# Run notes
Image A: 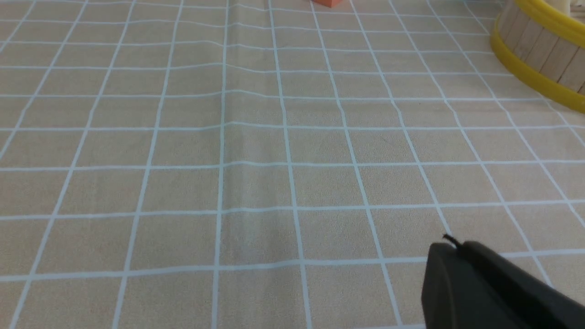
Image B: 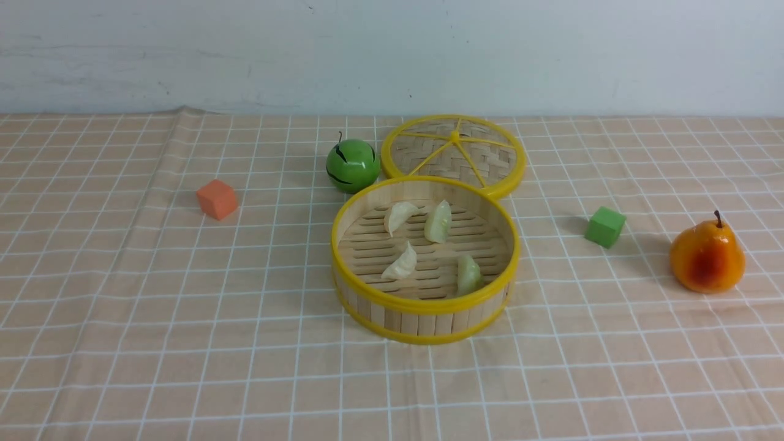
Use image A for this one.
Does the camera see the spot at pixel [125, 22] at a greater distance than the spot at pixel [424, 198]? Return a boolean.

true

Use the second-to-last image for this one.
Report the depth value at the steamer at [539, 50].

The camera sees the steamer at [539, 50] at a depth of 371 mm.

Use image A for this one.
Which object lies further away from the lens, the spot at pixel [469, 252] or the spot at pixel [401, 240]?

Of the pair the spot at pixel [469, 252] and the spot at pixel [401, 240], the one farther out is the spot at pixel [401, 240].

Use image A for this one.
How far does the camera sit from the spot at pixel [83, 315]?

From the lens, the spot at pixel [83, 315] is about 204 mm away.

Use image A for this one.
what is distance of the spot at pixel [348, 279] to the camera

From where the picture was taken, the spot at pixel [348, 279] is about 230 mm away.

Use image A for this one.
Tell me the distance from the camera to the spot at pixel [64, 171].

The depth of the spot at pixel [64, 171] is 267 mm.

